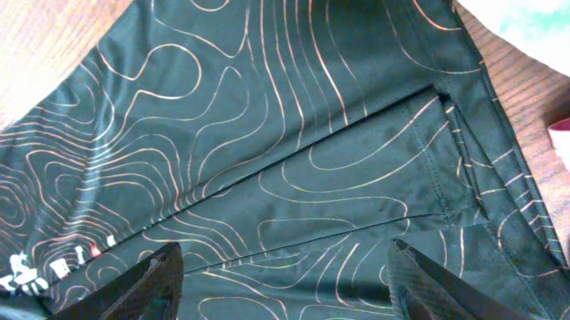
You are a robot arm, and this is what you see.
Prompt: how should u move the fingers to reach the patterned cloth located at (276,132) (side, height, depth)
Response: left 0.5 cm; up 0.4 cm; forward 11.9 cm

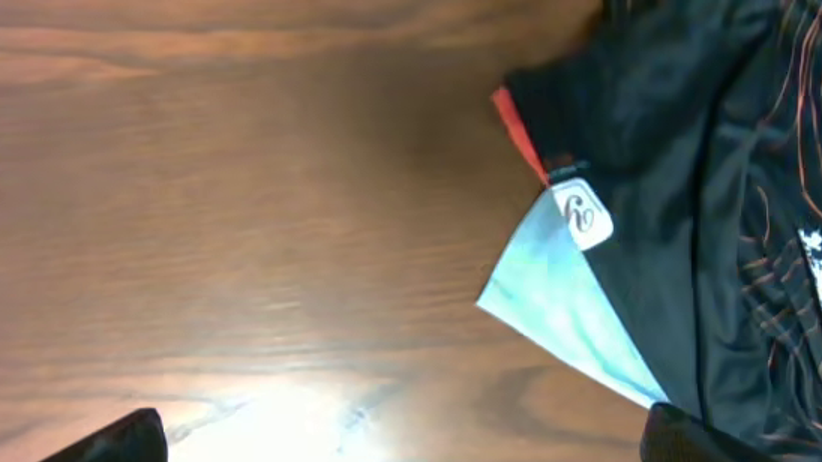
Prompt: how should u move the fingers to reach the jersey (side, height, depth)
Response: right 15.8 cm; up 2.8 cm; forward 18.9 cm

